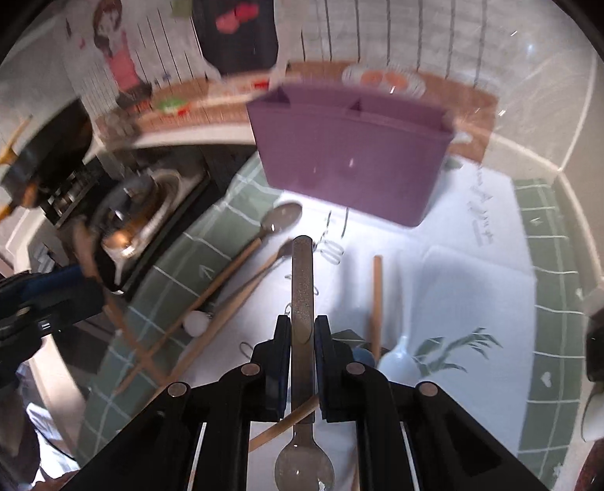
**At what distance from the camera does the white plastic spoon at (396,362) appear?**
Close to 5.9 inches.

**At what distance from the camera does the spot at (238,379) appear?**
Close to 2.7 inches.

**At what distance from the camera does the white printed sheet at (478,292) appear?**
Close to 6.7 inches.

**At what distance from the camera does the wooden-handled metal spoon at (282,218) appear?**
Close to 9.6 inches.

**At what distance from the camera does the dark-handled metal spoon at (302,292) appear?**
Close to 5.1 inches.

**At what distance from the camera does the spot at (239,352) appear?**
Close to 6.7 inches.

